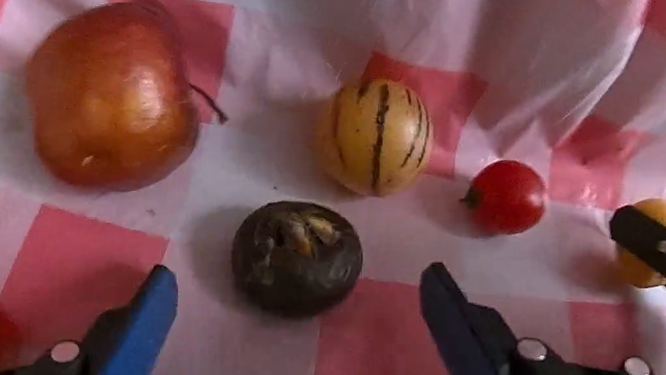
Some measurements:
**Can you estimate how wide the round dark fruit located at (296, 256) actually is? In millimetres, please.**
roughly 42 mm

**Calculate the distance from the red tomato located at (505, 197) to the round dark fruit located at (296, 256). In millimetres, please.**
roughly 91 mm

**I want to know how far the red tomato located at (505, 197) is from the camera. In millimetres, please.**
roughly 148 mm

